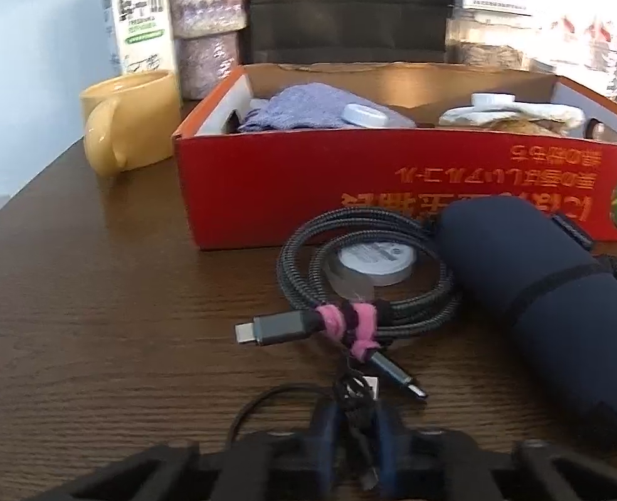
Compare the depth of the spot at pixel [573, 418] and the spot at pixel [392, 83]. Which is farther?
The spot at pixel [392, 83]

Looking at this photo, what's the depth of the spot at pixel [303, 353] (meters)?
0.200 m

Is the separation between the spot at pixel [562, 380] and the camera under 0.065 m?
No

